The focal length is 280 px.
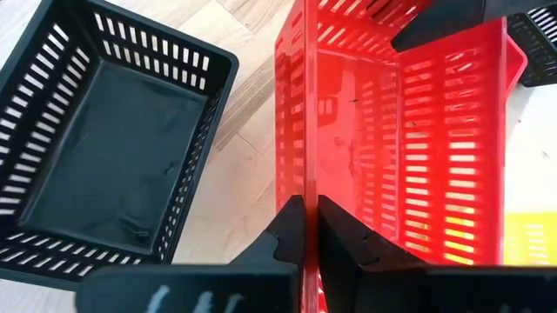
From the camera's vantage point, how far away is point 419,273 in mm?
37

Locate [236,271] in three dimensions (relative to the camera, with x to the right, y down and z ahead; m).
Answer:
(-0.005, 0.014, 0.035)

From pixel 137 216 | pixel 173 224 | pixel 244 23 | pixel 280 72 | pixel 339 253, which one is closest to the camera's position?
pixel 339 253

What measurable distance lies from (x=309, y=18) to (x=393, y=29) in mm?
75

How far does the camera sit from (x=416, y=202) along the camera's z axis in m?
0.175

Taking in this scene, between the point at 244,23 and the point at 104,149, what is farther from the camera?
the point at 244,23

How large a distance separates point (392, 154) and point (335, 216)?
0.116m

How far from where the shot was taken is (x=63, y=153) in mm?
195

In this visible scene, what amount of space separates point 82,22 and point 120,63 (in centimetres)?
3.7

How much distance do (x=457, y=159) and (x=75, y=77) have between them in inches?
9.71

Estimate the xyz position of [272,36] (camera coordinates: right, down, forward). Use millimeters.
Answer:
(-6, -113, 259)

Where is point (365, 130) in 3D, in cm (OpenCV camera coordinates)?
(5.4, -1.8, 17.6)

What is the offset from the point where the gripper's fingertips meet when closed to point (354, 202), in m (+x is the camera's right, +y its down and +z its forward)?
(0.037, 0.008, 0.067)

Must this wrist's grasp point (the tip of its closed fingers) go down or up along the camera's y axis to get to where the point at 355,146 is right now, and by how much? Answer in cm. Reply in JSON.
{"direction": "up", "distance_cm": 2.7}

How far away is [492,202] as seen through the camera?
0.455 feet

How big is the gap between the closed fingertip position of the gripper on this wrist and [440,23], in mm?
93

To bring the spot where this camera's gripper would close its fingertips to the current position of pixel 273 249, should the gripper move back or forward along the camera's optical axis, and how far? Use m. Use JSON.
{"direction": "back", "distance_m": 0.045}

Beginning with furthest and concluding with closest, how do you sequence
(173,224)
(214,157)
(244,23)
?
(244,23), (214,157), (173,224)

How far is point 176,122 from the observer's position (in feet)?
0.720

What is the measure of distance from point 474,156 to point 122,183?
222 millimetres

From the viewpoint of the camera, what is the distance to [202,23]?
0.794 feet

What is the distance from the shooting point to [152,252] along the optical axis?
0.648 ft

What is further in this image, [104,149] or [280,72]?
[104,149]

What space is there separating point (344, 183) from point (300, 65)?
0.090m

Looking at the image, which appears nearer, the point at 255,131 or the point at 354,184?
the point at 354,184

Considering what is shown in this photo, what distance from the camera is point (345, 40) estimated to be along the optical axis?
15.7cm

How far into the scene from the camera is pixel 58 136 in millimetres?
193
